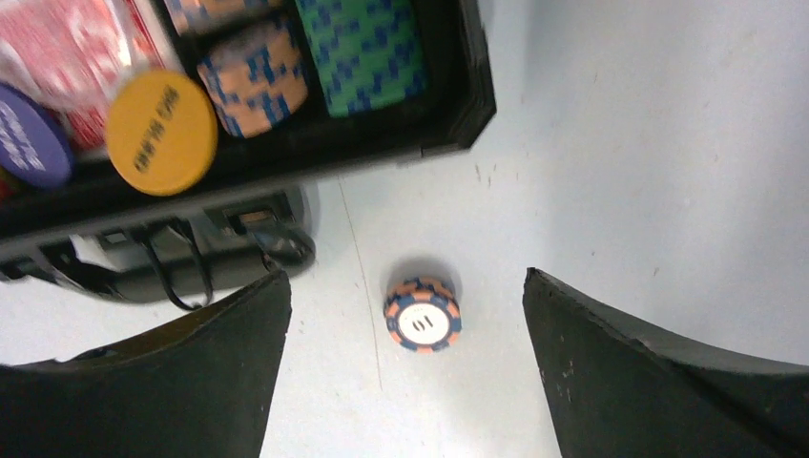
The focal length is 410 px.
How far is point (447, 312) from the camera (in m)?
0.22
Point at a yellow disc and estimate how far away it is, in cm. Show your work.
Pixel: (161, 123)
Endpoints: (161, 70), (161, 195)
Span in pixels = 195 − 70 = 125 px
Actual span ≈ 4.7 cm
Depth = focal length × actual span ÷ span in pixels = 410 × 4.7 ÷ 125 = 15.4 cm
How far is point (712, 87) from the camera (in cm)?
16.9
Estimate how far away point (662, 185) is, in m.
0.19
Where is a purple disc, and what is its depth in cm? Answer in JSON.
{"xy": [34, 147], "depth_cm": 16.8}
